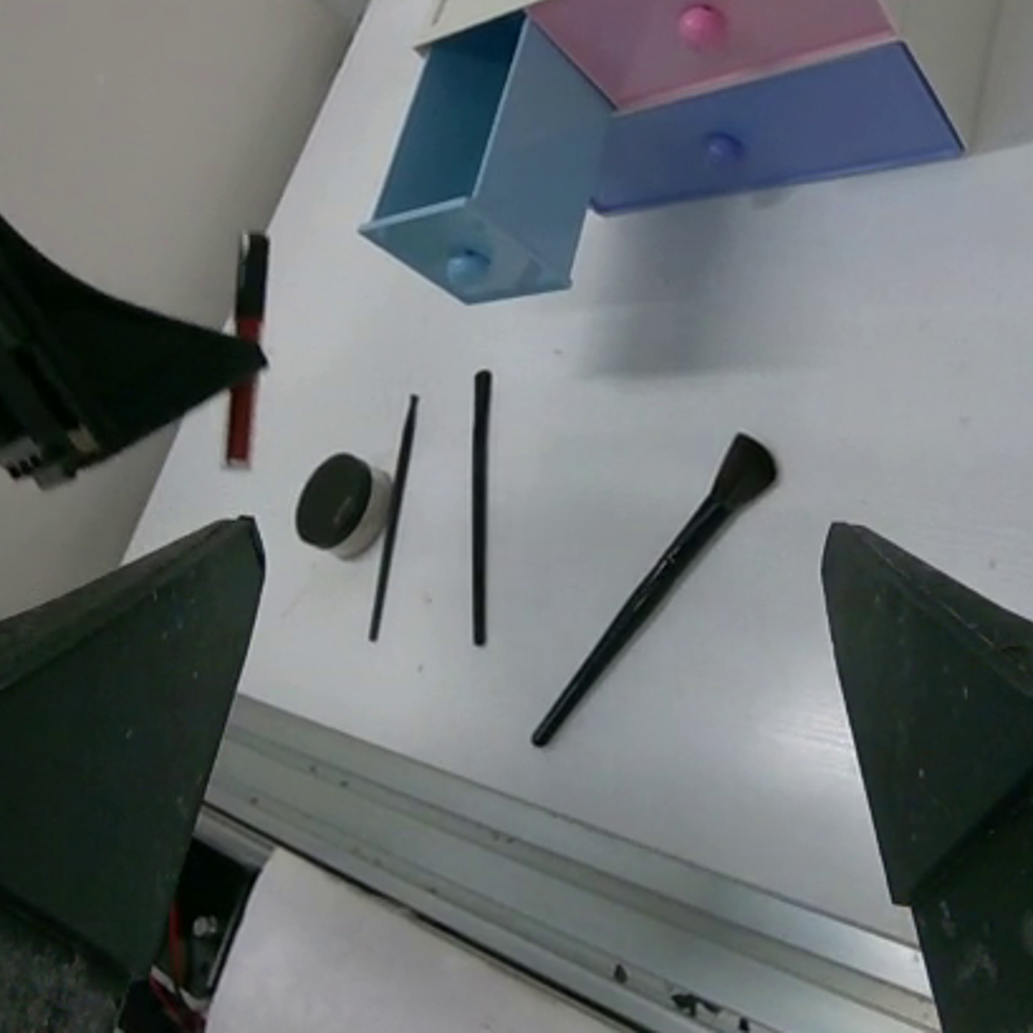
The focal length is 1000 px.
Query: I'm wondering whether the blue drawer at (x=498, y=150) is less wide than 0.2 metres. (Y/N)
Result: Y
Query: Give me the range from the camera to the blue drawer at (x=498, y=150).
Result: Roughly 0.43 metres from the viewpoint.
